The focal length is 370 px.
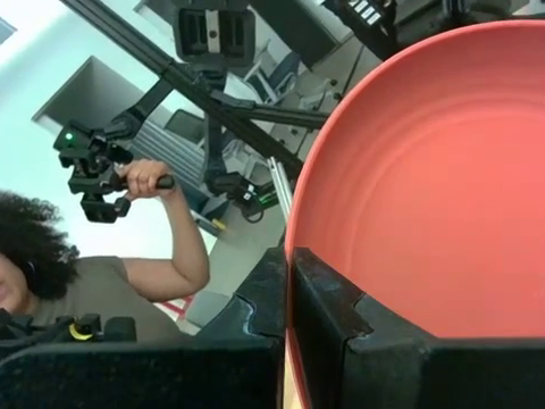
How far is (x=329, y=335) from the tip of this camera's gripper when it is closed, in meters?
0.04

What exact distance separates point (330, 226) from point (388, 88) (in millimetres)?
56

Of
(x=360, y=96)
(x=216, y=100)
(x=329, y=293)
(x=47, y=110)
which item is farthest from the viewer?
(x=47, y=110)

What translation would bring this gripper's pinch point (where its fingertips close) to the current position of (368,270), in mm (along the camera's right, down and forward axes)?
(29, 8, 36)

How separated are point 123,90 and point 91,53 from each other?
1.471 ft

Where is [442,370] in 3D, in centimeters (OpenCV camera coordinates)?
(1.6, 1.6, 3.6)

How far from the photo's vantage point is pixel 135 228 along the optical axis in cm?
357.1

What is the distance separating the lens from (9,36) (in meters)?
3.31

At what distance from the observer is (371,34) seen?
180.6 centimetres

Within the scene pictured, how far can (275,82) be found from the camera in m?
3.61

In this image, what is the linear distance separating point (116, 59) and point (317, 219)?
4.11 metres

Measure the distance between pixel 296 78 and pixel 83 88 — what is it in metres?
2.11

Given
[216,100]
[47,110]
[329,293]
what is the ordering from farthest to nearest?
[47,110] > [216,100] > [329,293]

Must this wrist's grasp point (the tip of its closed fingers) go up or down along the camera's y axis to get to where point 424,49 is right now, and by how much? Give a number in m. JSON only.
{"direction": "up", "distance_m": 0.074}

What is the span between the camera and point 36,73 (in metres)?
3.37

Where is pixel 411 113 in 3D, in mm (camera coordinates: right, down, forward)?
(56, -37, 149)

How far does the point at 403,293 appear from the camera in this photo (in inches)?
5.71

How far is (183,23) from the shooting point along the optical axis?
0.920 ft

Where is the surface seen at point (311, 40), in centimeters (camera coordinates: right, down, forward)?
(40.9, -172.2, 386.0)

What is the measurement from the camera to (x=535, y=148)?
0.15 meters

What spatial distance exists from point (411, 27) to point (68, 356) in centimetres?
46.7

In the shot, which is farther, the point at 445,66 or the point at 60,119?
the point at 60,119

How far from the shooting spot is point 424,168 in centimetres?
15.3

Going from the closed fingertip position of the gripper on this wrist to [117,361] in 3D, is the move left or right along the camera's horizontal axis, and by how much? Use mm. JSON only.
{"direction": "left", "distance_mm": 23}

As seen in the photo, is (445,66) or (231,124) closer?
(445,66)

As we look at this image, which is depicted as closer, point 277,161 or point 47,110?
point 277,161
